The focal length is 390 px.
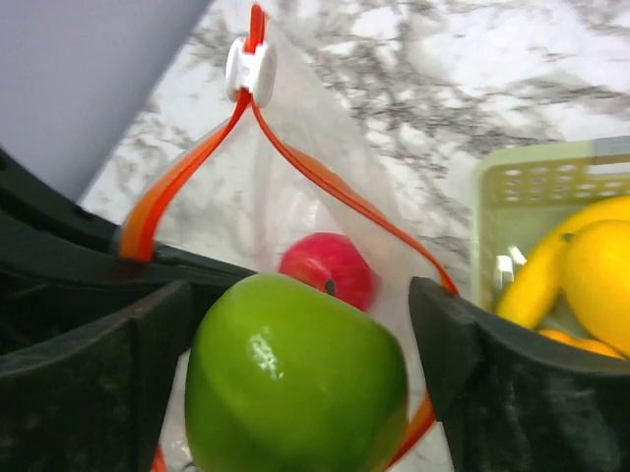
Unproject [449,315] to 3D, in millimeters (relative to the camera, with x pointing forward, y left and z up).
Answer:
(106, -36, -21)

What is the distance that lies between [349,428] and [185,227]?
1.311ft

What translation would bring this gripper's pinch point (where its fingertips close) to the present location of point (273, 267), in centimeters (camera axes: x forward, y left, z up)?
(24.7, 3.8, -1.2)

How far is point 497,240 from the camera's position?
11.99 inches

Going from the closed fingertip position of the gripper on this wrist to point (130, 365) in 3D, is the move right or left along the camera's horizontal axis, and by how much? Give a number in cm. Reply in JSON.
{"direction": "left", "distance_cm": 4.1}

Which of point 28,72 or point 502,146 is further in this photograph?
point 28,72

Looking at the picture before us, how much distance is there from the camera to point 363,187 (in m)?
0.37

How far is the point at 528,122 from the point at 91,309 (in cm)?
33.4

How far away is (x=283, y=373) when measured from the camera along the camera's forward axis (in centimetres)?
10.7

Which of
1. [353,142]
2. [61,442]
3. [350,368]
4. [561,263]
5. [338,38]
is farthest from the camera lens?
[338,38]

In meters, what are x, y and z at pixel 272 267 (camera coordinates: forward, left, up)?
(0.396, 0.046, -0.031)

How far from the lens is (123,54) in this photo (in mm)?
533

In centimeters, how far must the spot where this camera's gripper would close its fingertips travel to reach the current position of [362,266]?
15.8

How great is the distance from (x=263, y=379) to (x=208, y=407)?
20 millimetres

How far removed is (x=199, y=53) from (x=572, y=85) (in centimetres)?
44.6

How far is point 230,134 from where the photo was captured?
0.47 meters

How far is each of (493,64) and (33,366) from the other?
384 millimetres

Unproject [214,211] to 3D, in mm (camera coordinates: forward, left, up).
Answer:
(450, 119, 30)

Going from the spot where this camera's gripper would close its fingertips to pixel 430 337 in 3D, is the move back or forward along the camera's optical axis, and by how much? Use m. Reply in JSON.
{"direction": "back", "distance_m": 0.025}

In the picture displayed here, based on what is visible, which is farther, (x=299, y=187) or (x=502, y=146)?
(x=299, y=187)

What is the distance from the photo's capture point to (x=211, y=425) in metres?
0.11

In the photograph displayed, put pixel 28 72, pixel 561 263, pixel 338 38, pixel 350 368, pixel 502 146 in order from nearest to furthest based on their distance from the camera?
pixel 350 368, pixel 561 263, pixel 502 146, pixel 338 38, pixel 28 72

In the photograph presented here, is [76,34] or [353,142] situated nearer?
[353,142]

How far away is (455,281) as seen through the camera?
12.40 inches

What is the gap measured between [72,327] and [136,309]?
5.1 centimetres

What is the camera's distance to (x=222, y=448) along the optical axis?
108 mm

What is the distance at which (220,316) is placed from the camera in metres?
0.12
